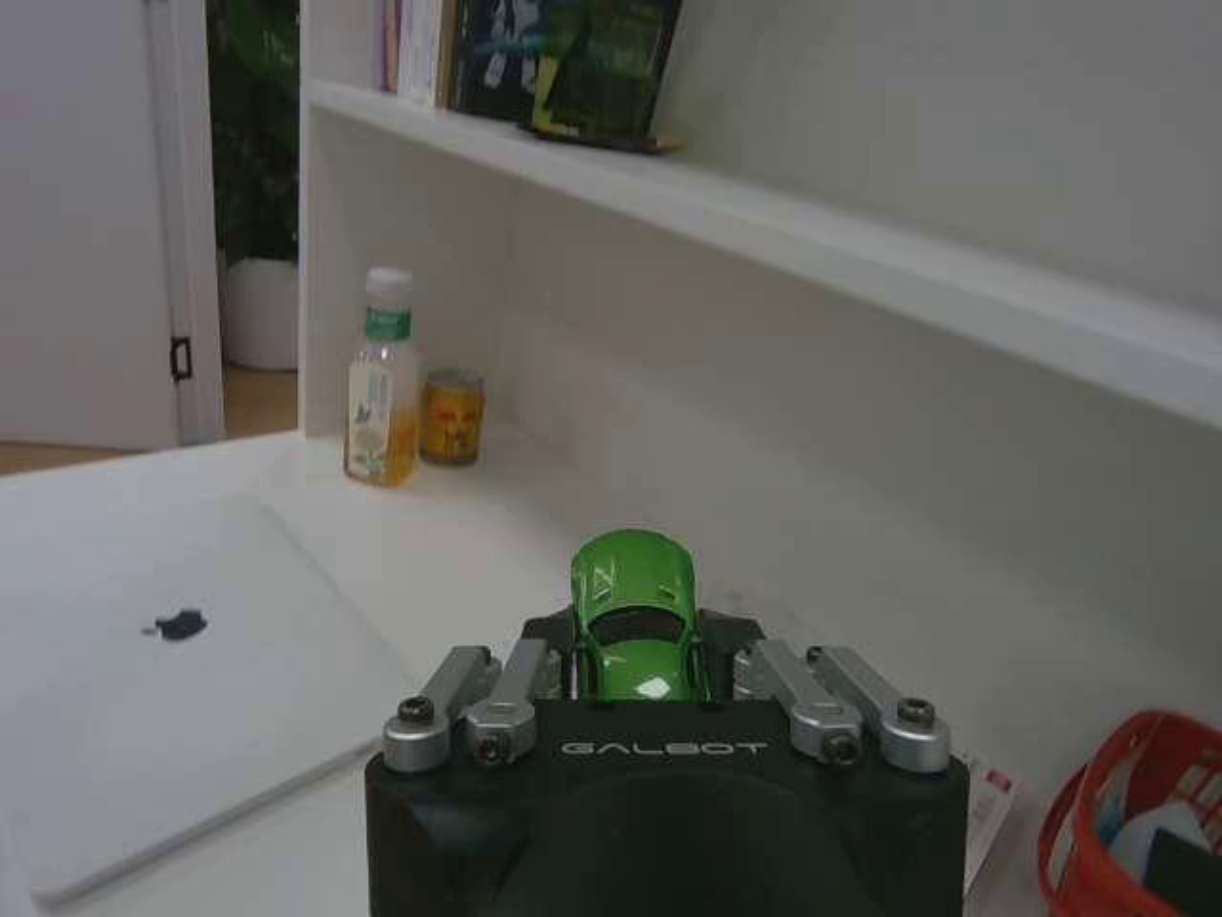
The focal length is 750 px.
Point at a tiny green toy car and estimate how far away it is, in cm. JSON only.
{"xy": [634, 577], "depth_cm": 21.3}
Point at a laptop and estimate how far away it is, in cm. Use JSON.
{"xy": [188, 669], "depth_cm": 45.4}
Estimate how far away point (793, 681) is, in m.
0.144
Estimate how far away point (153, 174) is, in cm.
164.0
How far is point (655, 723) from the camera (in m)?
0.133
